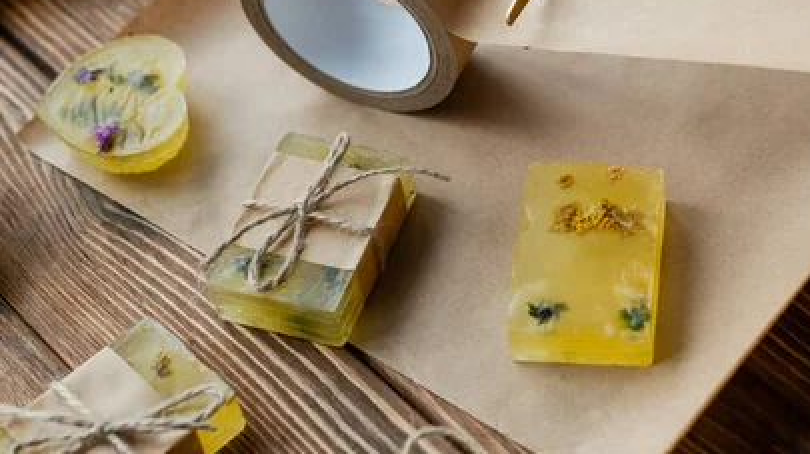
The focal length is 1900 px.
From the camera, how far is the yellow rectangular soap at (587,265), in centimetres? Tell me briefly.
The depth of the yellow rectangular soap at (587,265) is 70.1cm.
For this image, determine the depth of the soap wrapped in kraft paper at (311,239). (Unit: centimetres) Use a full sentence.
The soap wrapped in kraft paper at (311,239) is at a depth of 70.6cm.
distance camera the heart-shaped soap at (123,105)
(Unit: centimetres) Tell me briefly.
The camera depth at the heart-shaped soap at (123,105) is 75.5cm.
How far is it from the heart-shaped soap at (123,105) over to the yellow rectangular soap at (587,265), in centimetres? Use a full sentence.
The segment joining the heart-shaped soap at (123,105) and the yellow rectangular soap at (587,265) has a length of 20.0cm.
Let me know the depth of the spot at (345,323). (Unit: centimetres) Tell me briefly.
Measured from the camera, the spot at (345,323) is 69.8cm away.
what is distance of the spot at (123,129) to the camera
(Unit: centimetres) Use a full sentence.
The image puts the spot at (123,129) at a depth of 74.5cm.
